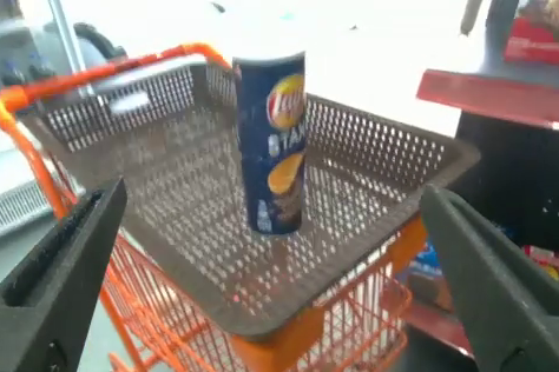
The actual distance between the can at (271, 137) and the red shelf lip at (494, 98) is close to 11.7 inches.
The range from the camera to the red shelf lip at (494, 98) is 18.3 inches.
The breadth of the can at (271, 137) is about 2.6 inches.
